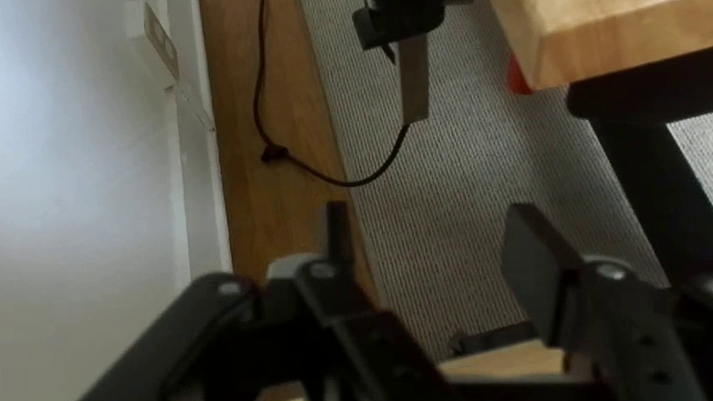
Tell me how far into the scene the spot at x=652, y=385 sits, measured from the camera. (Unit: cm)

In this image, the depth of the spot at x=652, y=385 is roughly 8.9 centimetres.

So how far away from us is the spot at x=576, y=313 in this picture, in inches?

From where the picture was taken, the spot at x=576, y=313 is about 4.9 inches away.

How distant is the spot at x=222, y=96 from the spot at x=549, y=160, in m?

The vector from the spot at x=549, y=160 to the spot at x=222, y=96 has a length of 0.624 metres.

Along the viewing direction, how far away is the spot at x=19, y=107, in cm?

The spot at x=19, y=107 is at a depth of 54.4 centimetres.

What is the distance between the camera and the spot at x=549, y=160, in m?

The z-distance from the camera to the spot at x=549, y=160 is 0.993 metres.

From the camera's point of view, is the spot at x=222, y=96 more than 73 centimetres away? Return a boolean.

True

